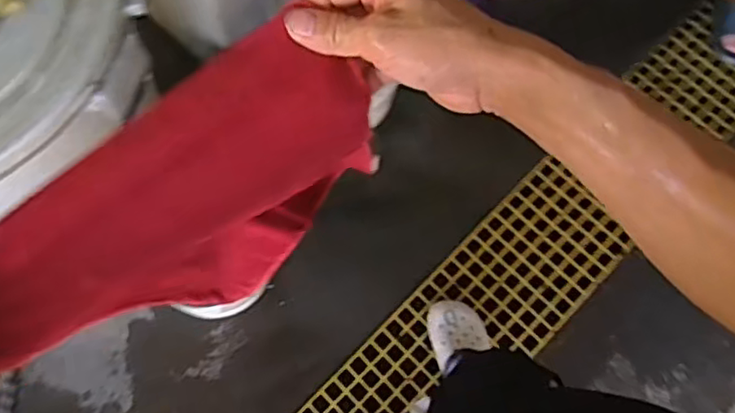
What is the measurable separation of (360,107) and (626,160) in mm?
168

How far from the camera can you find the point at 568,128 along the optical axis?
37.6 centimetres

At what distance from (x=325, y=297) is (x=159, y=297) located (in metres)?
0.77

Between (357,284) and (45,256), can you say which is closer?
(45,256)

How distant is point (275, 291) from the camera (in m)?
1.39

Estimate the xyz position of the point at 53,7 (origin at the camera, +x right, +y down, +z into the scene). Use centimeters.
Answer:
(-41.3, -26.1, 81.6)

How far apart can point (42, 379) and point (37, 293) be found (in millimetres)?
1075

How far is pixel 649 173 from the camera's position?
1.197 ft

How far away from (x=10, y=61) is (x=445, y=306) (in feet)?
3.13

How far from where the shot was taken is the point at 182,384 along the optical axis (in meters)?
1.34

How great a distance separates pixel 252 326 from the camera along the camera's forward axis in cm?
137.6

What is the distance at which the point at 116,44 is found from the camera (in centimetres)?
82.0

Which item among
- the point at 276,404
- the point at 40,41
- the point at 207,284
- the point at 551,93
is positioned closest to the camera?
the point at 551,93

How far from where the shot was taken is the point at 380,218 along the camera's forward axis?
1.40 metres

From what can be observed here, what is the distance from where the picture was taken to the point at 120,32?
824 millimetres

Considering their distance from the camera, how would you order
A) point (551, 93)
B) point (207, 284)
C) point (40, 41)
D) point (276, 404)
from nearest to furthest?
1. point (551, 93)
2. point (207, 284)
3. point (40, 41)
4. point (276, 404)

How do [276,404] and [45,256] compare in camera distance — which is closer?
[45,256]

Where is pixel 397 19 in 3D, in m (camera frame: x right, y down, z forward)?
(0.017, -0.105, 0.363)

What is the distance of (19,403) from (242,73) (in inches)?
47.72

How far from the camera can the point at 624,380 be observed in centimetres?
141.9

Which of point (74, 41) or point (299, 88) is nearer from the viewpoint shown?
point (299, 88)

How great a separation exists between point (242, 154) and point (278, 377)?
1034 millimetres

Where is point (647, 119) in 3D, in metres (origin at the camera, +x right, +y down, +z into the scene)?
(0.147, -0.046, 0.354)
